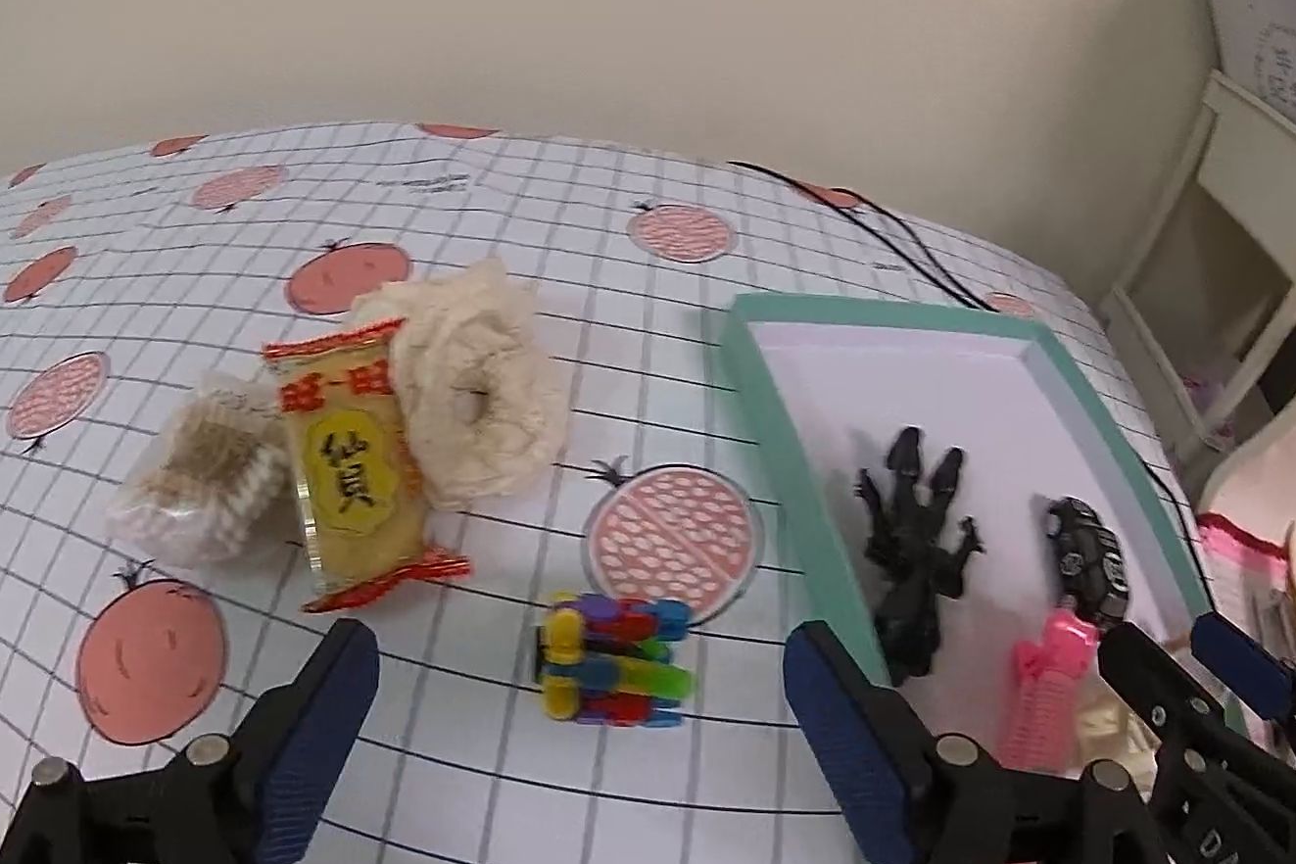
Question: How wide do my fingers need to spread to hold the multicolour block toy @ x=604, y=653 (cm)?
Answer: It measures about 3.7 centimetres.

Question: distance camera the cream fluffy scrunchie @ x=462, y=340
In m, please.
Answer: Around 0.204 metres.

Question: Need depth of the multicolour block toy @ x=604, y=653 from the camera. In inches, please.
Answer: Its depth is about 6.2 inches.

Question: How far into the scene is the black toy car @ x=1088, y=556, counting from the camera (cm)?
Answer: I'd estimate 18.9 centimetres.

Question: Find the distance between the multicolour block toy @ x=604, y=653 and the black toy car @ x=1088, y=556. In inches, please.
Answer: That's roughly 8.6 inches.

